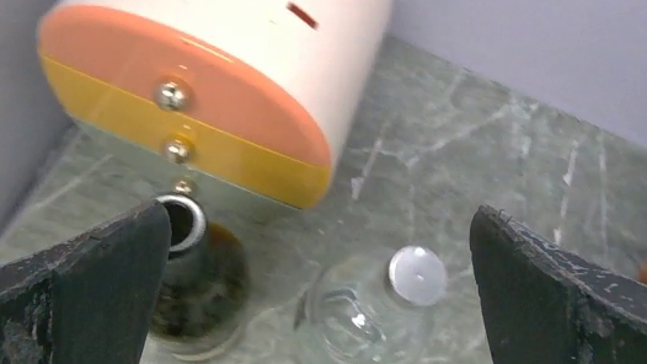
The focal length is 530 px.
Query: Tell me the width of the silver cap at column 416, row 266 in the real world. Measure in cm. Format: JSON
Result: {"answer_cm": 3.4}
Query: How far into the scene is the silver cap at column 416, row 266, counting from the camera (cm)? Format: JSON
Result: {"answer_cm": 29.2}
